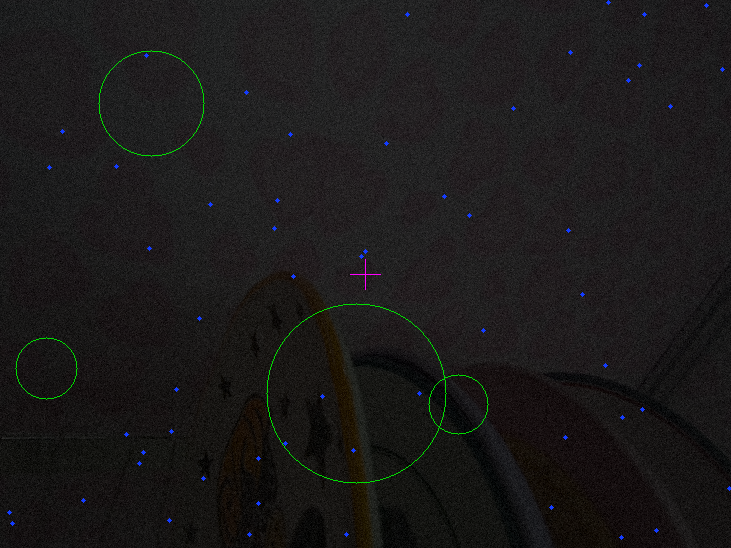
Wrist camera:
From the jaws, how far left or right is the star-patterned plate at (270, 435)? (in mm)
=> Left by 23 mm.
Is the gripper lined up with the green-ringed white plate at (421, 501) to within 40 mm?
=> No.
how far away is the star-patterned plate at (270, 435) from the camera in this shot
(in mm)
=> 132 mm.
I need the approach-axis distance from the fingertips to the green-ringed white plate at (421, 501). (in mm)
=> 47 mm.
